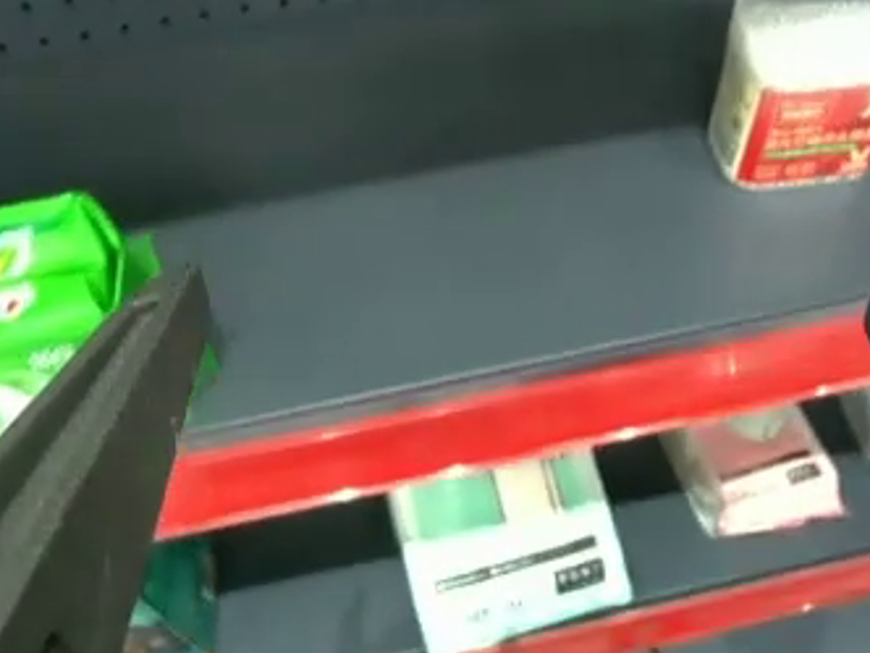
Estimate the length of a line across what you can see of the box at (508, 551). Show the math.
True size ≈ 17.1 cm
Opposite edges: (409, 576), (613, 525)
Size in pixels = √((613 − 409)² + (576 − 525)²) = 210 px
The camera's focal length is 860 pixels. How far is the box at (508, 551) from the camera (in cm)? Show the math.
Depth = focal length × true size / size in pixels = 860 × 17.1 / 210 = 70.0 cm
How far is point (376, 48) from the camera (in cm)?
52.7
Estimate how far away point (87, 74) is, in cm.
53.2
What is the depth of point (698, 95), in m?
0.48
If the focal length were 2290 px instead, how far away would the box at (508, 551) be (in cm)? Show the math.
Depth = focal length × true size / size in pixels = 2290 × 17.1 / 210 = 186.5 cm
